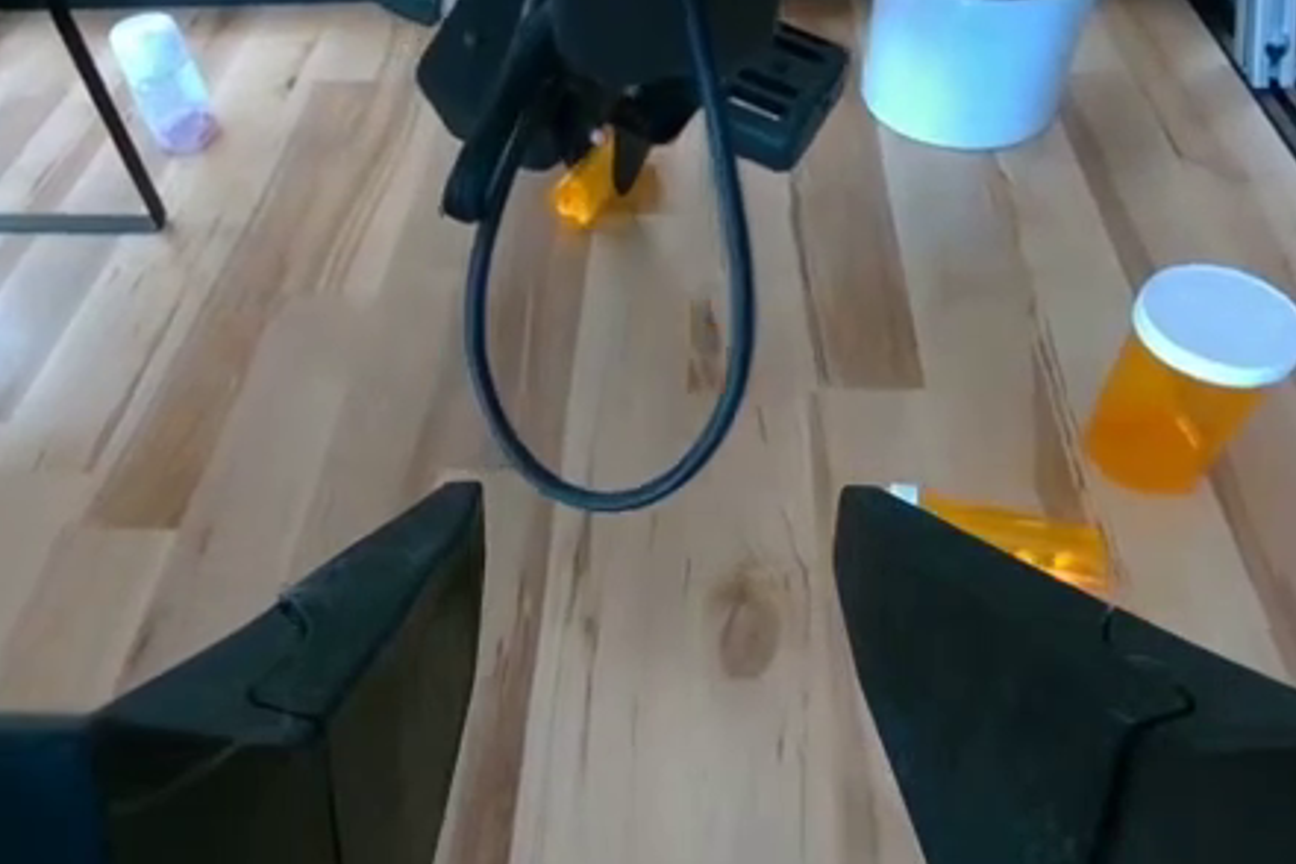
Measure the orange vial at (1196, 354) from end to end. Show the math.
Physical span: about 7.8 cm
Endpoints: (1100, 468), (1259, 280)
Span in the image = sqrt((1259 - 1100)^2 + (468 - 280)^2) = 246 px
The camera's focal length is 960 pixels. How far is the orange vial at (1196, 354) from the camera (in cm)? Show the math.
Depth = focal length * physical span / span in the image = 960 * 7.8 / 246 = 30.4 cm
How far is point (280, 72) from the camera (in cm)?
54.8
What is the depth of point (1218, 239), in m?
0.403
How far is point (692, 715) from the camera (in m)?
0.285
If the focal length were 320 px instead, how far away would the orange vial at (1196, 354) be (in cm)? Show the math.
Depth = focal length * physical span / span in the image = 320 * 7.8 / 246 = 10.1 cm
